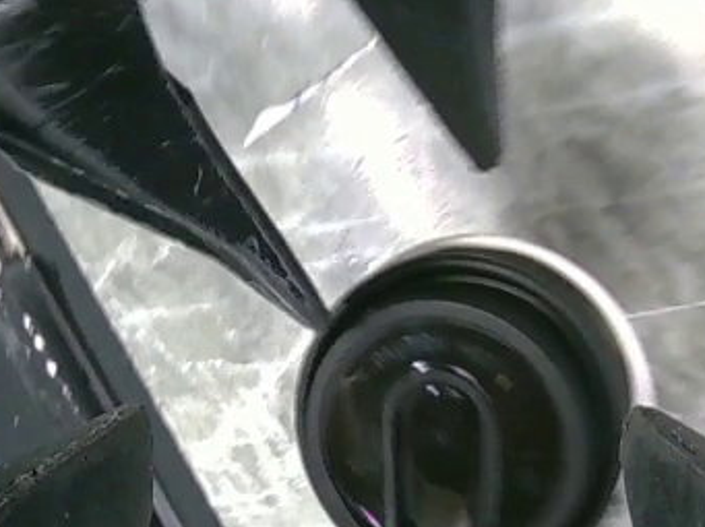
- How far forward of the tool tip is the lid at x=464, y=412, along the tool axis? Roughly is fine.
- About 3 centimetres.
